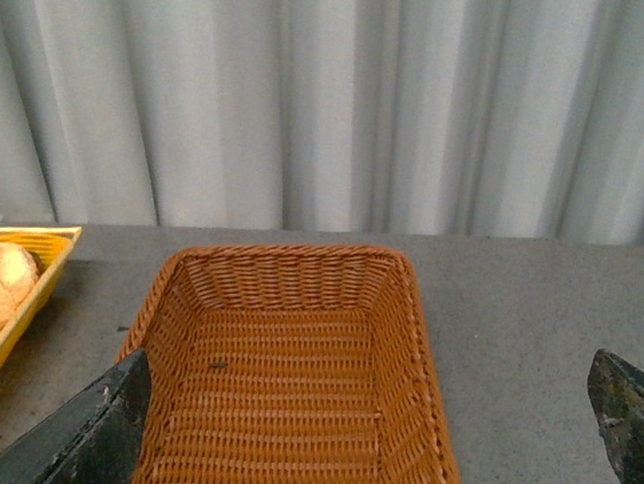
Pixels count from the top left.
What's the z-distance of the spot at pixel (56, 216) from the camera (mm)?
about 737 mm
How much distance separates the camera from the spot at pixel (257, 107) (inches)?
about 24.8 in
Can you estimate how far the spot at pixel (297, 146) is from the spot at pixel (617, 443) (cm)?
about 61.5 cm
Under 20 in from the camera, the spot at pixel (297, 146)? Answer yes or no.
no
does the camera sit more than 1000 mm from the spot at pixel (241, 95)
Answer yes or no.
no
